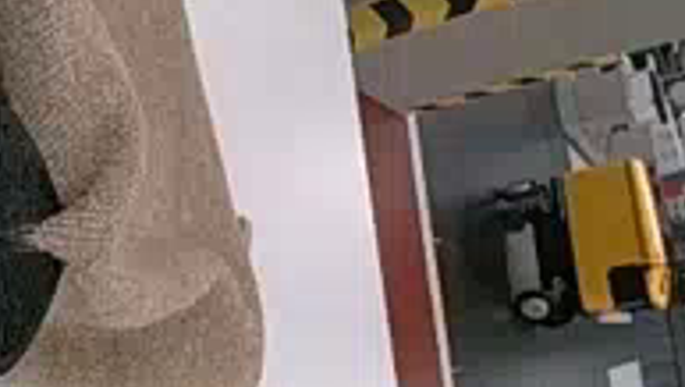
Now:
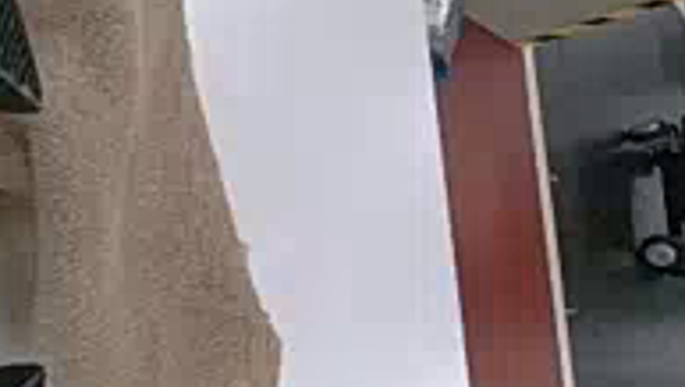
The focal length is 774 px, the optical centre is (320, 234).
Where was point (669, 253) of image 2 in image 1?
[542, 307]
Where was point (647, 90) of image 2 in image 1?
[517, 147]
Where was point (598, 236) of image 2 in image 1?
[478, 291]
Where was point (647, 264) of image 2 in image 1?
[523, 317]
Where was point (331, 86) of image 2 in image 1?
[299, 275]
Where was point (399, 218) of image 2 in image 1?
out of view
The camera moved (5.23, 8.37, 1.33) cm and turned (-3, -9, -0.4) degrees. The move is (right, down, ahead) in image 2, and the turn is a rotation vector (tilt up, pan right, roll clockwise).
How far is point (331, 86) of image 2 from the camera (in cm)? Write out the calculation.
Same point in image 1: (299, 275)
Lens distortion: small
Corrected for the turn = (299, 275) rotated by (3, 9, 0.4) degrees = (421, 235)
Shift in y = 235 − 86 = 149 px
Pixels from centre = 235 − 234 = 1 px
Depth = (focal length × move down − pixels from centre × move ahead) / shift = (774 × 8.37 − 1 × 1.33) / 149 = (6478.38 − 1.33) / 149 = 6477.05 / 149 = 43.5 cm
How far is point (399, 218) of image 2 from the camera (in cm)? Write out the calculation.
Same point in image 1: out of view, so can't triangulate
Estimated depth ≈ 46.6 cm
